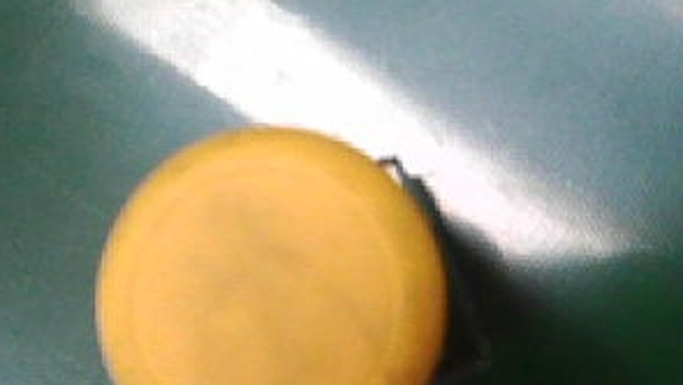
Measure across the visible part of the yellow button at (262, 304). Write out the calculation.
Physical span ≈ 3.6 cm
Edge pixels: (98, 304), (445, 304)
Span in the image = 445 - 98 = 347 px
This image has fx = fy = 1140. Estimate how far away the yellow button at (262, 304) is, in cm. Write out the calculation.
Depth = focal length · physical span / span in the image = 1140 · 3.6 / 347 = 11.8 cm
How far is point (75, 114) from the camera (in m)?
0.200
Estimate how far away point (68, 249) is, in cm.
19.9
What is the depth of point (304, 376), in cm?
11.2
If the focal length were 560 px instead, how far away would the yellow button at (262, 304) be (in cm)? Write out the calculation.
Depth = focal length · physical span / span in the image = 560 · 3.6 / 347 = 5.8 cm
